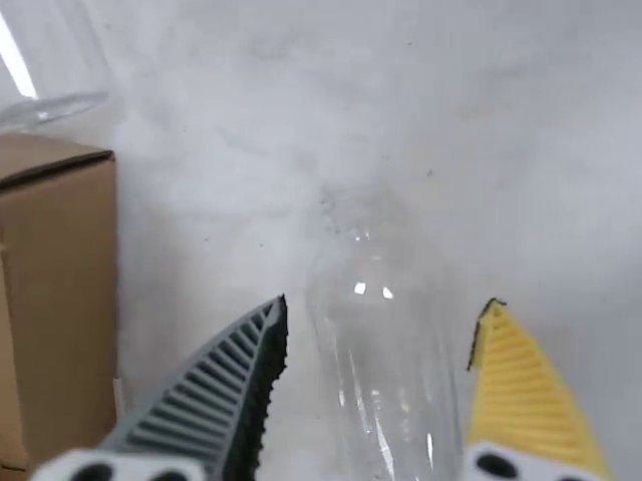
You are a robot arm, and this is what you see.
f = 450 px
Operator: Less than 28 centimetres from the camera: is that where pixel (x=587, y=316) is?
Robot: yes
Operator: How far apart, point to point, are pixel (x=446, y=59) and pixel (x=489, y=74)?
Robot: 1.3 centimetres
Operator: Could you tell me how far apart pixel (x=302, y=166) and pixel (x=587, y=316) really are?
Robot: 10.9 centimetres
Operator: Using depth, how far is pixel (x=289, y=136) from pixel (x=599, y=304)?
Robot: 11.7 centimetres
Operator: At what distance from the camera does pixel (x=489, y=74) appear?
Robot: 13.5 centimetres
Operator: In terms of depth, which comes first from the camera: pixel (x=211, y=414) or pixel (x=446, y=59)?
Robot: pixel (x=211, y=414)
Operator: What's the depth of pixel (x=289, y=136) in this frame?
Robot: 14.3 centimetres
